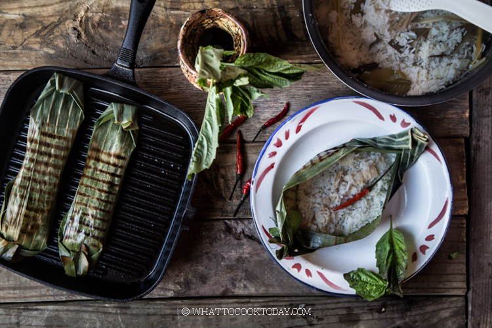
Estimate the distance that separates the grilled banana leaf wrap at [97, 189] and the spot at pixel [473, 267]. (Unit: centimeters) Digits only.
52.4

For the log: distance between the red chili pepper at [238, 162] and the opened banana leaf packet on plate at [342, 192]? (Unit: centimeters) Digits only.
14.6

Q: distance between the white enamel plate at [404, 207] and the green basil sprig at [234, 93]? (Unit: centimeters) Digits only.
28.9

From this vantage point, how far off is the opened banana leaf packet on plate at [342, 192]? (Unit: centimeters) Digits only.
68.6

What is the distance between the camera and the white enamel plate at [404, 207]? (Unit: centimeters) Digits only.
69.6

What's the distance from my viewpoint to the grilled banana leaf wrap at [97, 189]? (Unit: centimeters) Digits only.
69.1

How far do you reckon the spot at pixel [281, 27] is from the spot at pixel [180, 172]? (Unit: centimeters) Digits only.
24.1

